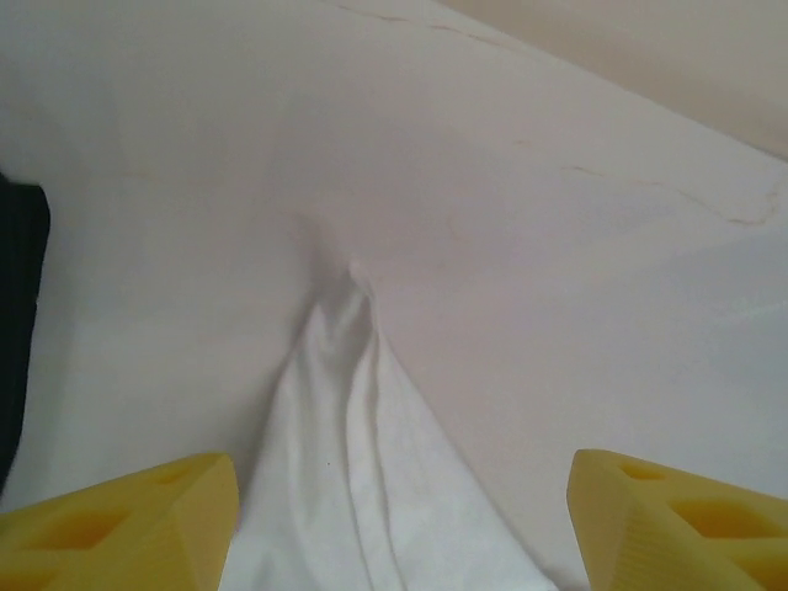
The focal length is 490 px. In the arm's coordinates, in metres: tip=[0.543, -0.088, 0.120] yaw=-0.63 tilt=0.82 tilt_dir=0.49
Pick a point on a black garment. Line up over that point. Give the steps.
Black garment: at (22, 202)
Spot straight below the gripper: (292, 454)
Error right in the picture ~ -0.086 m
Error up in the picture ~ 0.071 m
Picture right, in the arm's axes = (cos(yaw), sin(yaw)) = (cos(-0.63), sin(-0.63)) = (0.808, -0.589)
Picture up, in the arm's axes = (-sin(yaw), cos(yaw)) = (0.589, 0.808)
Move = error right * picture right + error up * picture up = -0.086 * (0.808, -0.589) + 0.071 * (0.589, 0.808) = (-0.028, 0.108) m
Target = tip + move = (0.543, -0.088) + (-0.028, 0.108) = (0.515, 0.020) m
Distance to move = sqrt((-0.028)**2 + 0.108**2) = 0.112 m
Lined up to begin with (within 0.02 m)? 0.112 >= 0.02, so no
